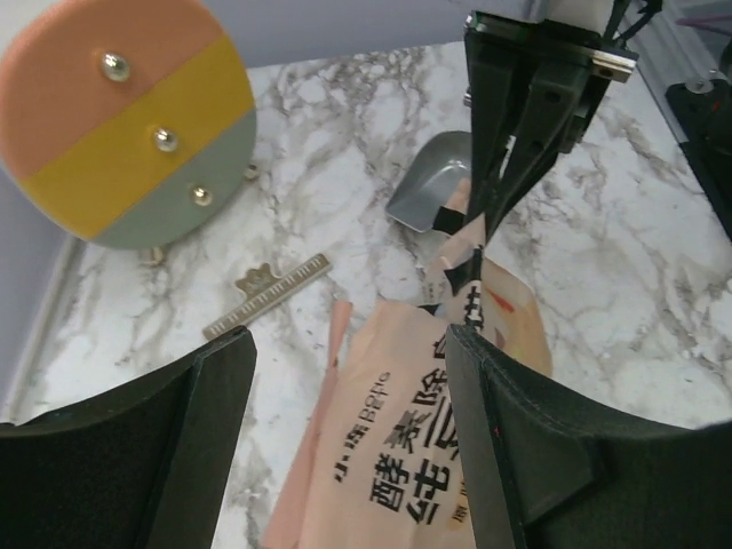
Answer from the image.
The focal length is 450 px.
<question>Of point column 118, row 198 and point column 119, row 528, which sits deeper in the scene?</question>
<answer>My answer is point column 118, row 198.</answer>
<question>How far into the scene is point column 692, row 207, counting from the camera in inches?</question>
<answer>Estimated at 18.4in.</answer>
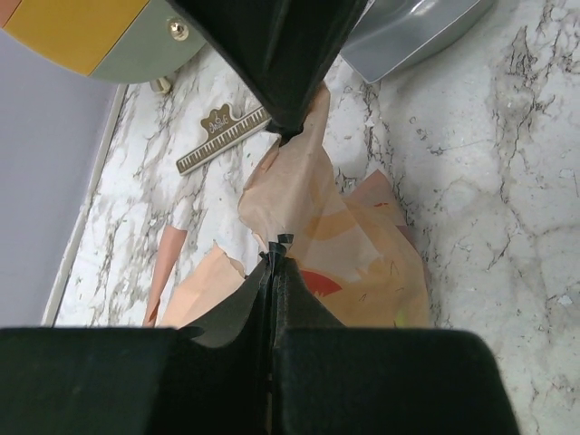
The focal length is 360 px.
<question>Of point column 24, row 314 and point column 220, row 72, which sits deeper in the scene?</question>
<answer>My answer is point column 24, row 314.</answer>
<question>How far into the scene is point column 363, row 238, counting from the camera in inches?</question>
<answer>Estimated at 7.1in.</answer>
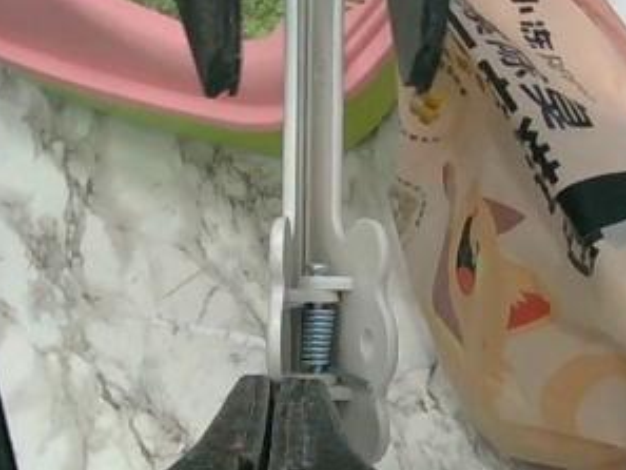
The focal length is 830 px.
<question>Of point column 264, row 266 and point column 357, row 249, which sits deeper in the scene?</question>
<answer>My answer is point column 264, row 266.</answer>
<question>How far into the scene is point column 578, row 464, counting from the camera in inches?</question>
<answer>Estimated at 13.4in.</answer>
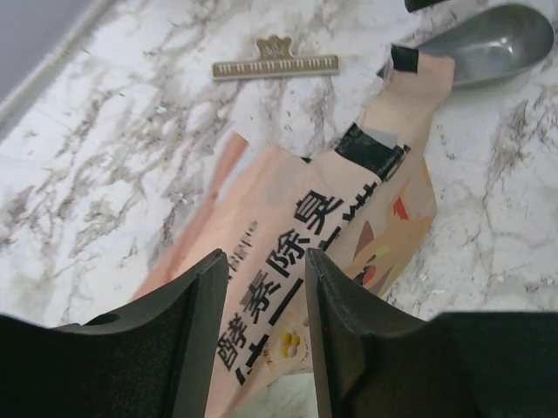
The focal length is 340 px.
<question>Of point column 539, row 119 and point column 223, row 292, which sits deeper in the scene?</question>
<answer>My answer is point column 539, row 119.</answer>
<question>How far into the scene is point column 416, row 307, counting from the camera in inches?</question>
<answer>Estimated at 12.9in.</answer>
